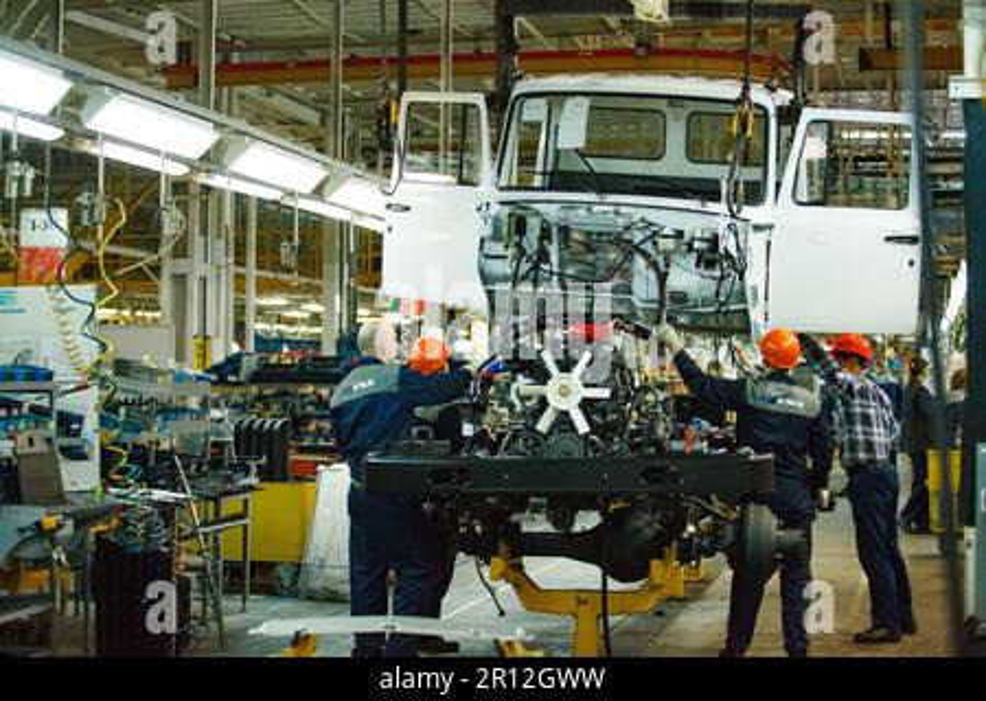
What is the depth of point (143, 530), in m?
5.758
